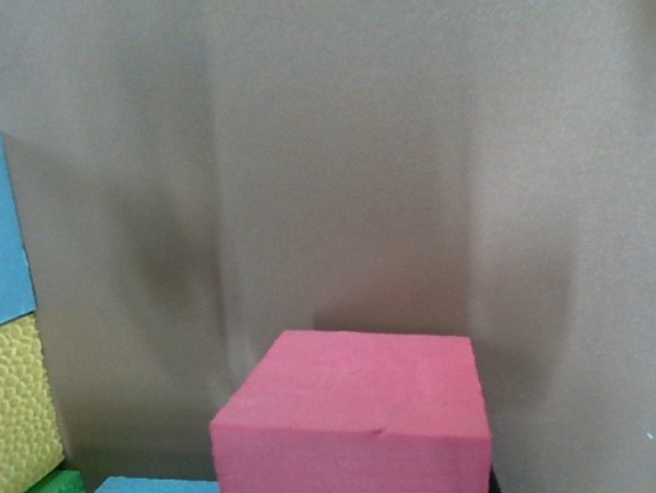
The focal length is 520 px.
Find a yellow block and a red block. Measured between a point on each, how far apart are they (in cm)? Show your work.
Yellow block: pixel (17, 448), depth ~ 17.6 cm
Red block: pixel (351, 444), depth ~ 10.8 cm
Difference in the image plane ~ 12.4 cm
Depth difference = 17.6 - 10.8 = 6.8 cm
Total distance = sqrt(difference in the image plane**2 + depth difference**2) = sqrt(12.4**2 + 6.8**2) = 14.1 cm
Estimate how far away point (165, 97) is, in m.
0.152
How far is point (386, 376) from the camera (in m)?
0.131
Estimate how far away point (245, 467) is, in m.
0.111
